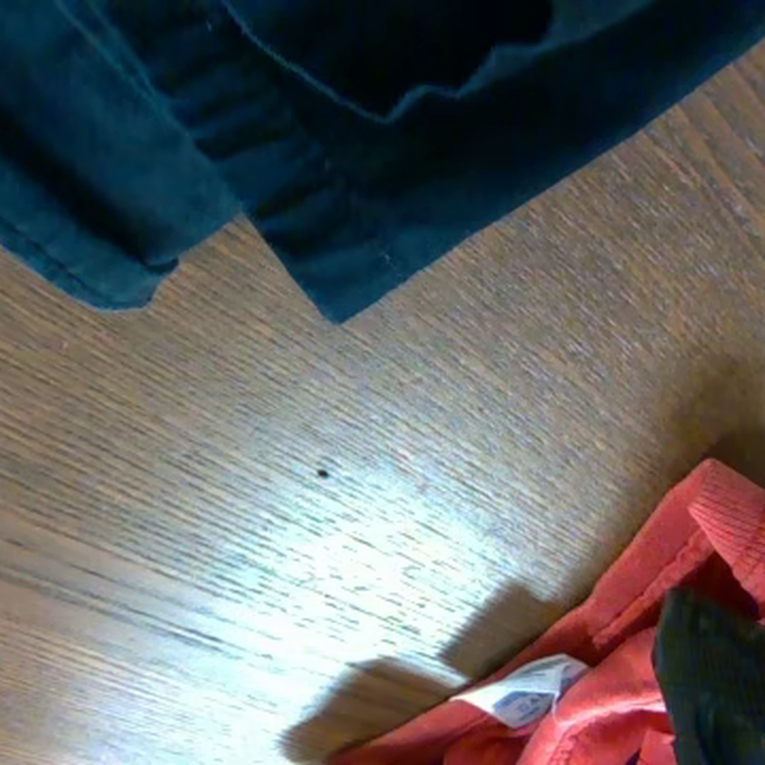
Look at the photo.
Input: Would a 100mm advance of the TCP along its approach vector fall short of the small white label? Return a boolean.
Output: false
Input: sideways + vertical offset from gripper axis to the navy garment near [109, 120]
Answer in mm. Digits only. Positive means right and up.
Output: (-27, 64)
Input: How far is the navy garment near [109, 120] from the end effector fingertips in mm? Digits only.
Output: 74
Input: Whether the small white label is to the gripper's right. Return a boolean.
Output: true
